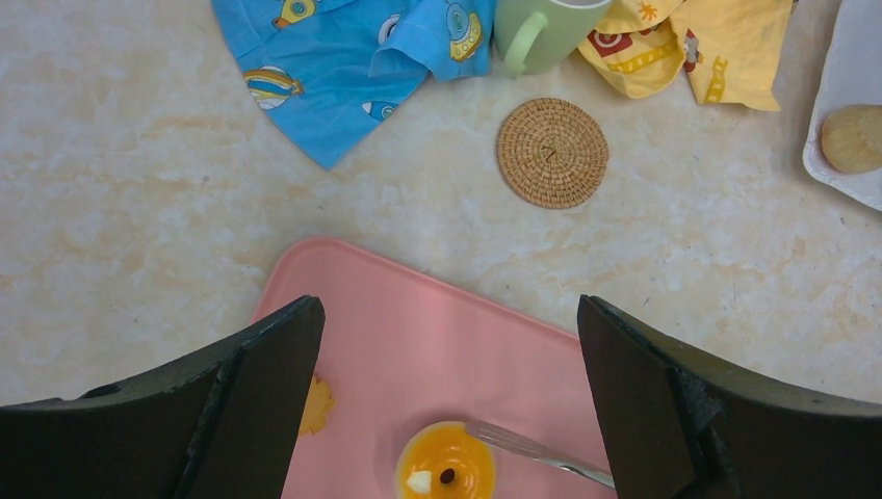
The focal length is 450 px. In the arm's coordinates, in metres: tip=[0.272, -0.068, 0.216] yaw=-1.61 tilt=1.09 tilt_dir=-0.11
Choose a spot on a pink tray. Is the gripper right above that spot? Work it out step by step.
Pink tray: pixel (433, 358)
Going straight down, the gripper lands at: (409, 331)
Error right in the picture ≈ 0.018 m
Error up in the picture ≈ -0.019 m
Picture right, in the arm's axes = (cos(yaw), sin(yaw)) = (cos(-1.61), sin(-1.61)) = (-0.039, -0.999)
Picture up, in the arm's axes = (-sin(yaw), cos(yaw)) = (0.999, -0.039)
Move = error right × picture right + error up × picture up = 0.018 × (-0.039, -0.999) + (-0.019) × (0.999, -0.039) = (-0.020, -0.017) m
Target = tip + move = (0.272, -0.068) + (-0.020, -0.017) = (0.252, -0.085) m
Length of the move = √((-0.020)² + (-0.017)²) = 0.026 m
Lined up (within 0.02 m)? 0.026 ≥ 0.02, so no
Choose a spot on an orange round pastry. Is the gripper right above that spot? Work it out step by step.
Orange round pastry: pixel (445, 470)
Going straight down, the gripper lands at: (409, 331)
Error right in the picture ≈ 0.024 m
Error up in the picture ≈ -0.092 m
Picture right, in the arm's axes = (cos(yaw), sin(yaw)) = (cos(-1.61), sin(-1.61)) = (-0.039, -0.999)
Picture up, in the arm's axes = (-sin(yaw), cos(yaw)) = (0.999, -0.039)
Move = error right × picture right + error up × picture up = 0.024 × (-0.039, -0.999) + (-0.092) × (0.999, -0.039) = (-0.093, -0.020) m
Target = tip + move = (0.272, -0.068) + (-0.093, -0.020) = (0.179, -0.088) m
Length of the move = √((-0.093)² + (-0.020)²) = 0.095 m
Lined up (within 0.02 m)? 0.095 ≥ 0.02, so no
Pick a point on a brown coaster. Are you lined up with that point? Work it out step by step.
Brown coaster: pixel (552, 151)
Going straight down, the gripper lands at: (409, 331)
Error right in the picture ≈ 0.117 m
Error up in the picture ≈ 0.152 m
Picture right, in the arm's axes = (cos(yaw), sin(yaw)) = (cos(-1.61), sin(-1.61)) = (-0.039, -0.999)
Picture up, in the arm's axes = (-sin(yaw), cos(yaw)) = (0.999, -0.039)
Move = error right × picture right + error up × picture up = 0.117 × (-0.039, -0.999) + 0.152 × (0.999, -0.039) = (0.147, -0.123) m
Target = tip + move = (0.272, -0.068) + (0.147, -0.123) = (0.419, -0.191) m
Length of the move = √(0.147² + (-0.123)²) = 0.192 m
Lined up (within 0.02 m)? 0.192 ≥ 0.02, so no
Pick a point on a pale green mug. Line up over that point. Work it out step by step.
Pale green mug: pixel (540, 26)
Going straight down, the gripper lands at: (409, 331)
Error right in the picture ≈ 0.078 m
Error up in the picture ≈ 0.203 m
Picture right, in the arm's axes = (cos(yaw), sin(yaw)) = (cos(-1.61), sin(-1.61)) = (-0.039, -0.999)
Picture up, in the arm's axes = (-sin(yaw), cos(yaw)) = (0.999, -0.039)
Move = error right × picture right + error up × picture up = 0.078 × (-0.039, -0.999) + 0.203 × (0.999, -0.039) = (0.200, -0.086) m
Target = tip + move = (0.272, -0.068) + (0.200, -0.086) = (0.472, -0.154) m
Length of the move = √(0.200² + (-0.086)²) = 0.218 m
Lined up to begin with (within 0.02 m)? 0.218 ≥ 0.02, so no
